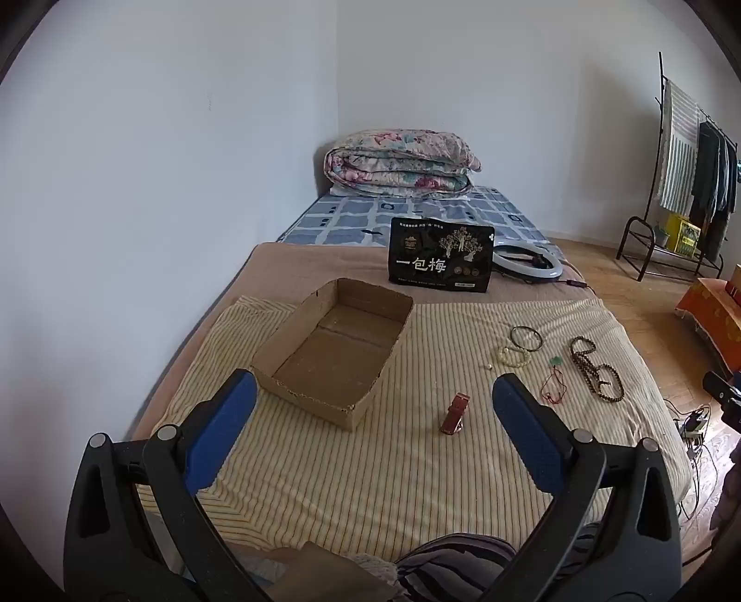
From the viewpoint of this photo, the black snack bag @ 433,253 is 62.5 cm away.
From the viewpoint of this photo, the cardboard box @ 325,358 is 46.2 cm away.
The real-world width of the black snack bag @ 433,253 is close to 15.0 cm.
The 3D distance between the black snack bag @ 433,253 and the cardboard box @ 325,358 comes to 33.2 cm.
